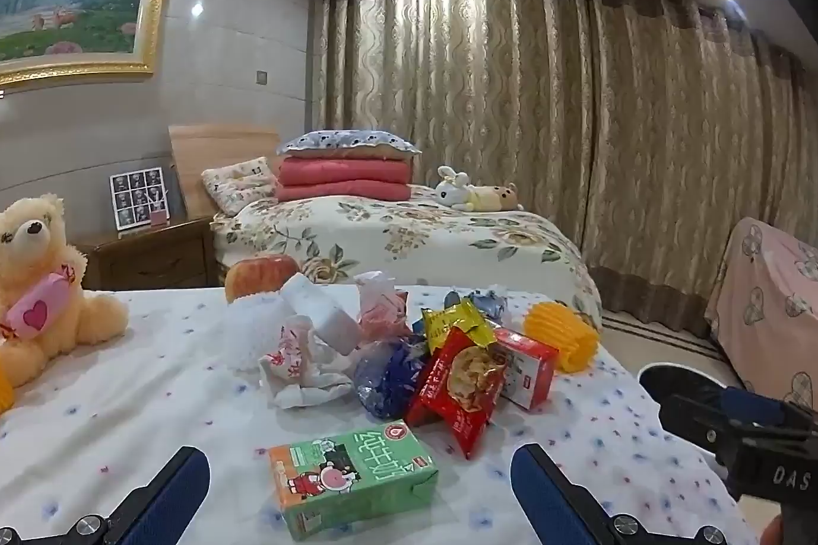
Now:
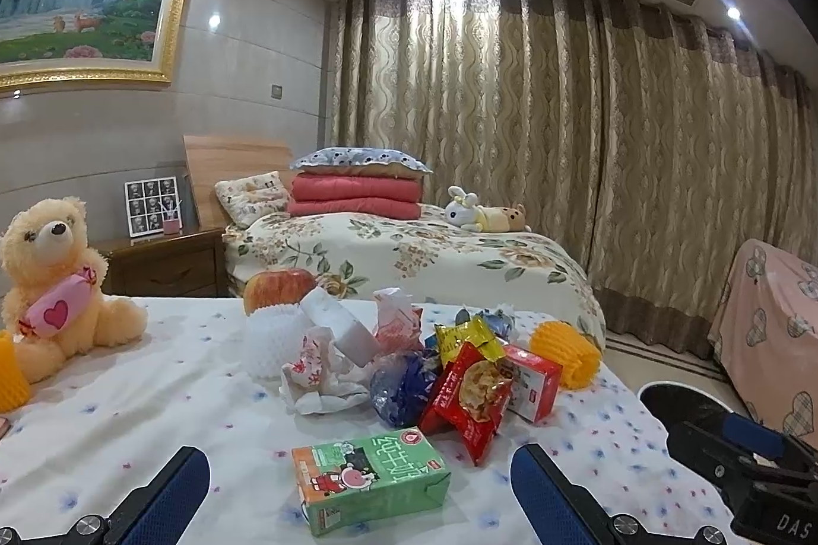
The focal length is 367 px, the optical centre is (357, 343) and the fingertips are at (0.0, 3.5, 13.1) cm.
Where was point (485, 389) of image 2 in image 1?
[476, 376]
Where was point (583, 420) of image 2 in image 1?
[581, 407]
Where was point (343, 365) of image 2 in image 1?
[326, 354]
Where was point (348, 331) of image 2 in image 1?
[329, 318]
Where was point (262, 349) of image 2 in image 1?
[242, 340]
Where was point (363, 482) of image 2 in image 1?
[343, 483]
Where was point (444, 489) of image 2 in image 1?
[431, 487]
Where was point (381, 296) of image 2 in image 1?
[362, 281]
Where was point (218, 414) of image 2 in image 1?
[198, 411]
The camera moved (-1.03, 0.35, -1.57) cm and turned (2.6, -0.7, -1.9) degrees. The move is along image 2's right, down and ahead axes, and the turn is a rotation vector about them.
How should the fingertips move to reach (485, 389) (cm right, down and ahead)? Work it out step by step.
Match in image 1: (476, 376)
Lens distortion: small
Corrected for the turn = (476, 376) rotated by (-2.6, 0.7, 1.9) degrees = (480, 397)
Shift in y = 397 - 389 = 8 px, too small to triangulate
Estimated depth ≈ 25.9 cm
Right of the camera ≈ 9.6 cm
Down from the camera ≈ 3.4 cm
From the fingertips = (right, down, depth) - fingertips = (9.6, 3.4, 25.9) - (0.0, 3.5, 13.1) = (9.6, -0.1, 12.8) cm
Between the fingers? no
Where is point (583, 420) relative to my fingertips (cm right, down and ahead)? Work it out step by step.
Match in image 1: (581, 407)
Lens distortion: too large to triangulate
Estimated depth ≈ 28.3 cm
Right of the camera ≈ 20.7 cm
Down from the camera ≈ 7.1 cm
From the fingertips = (right, down, depth) - fingertips = (20.7, 7.1, 28.3) - (0.0, 3.5, 13.1) = (20.7, 3.6, 15.2) cm
Between the fingers? no
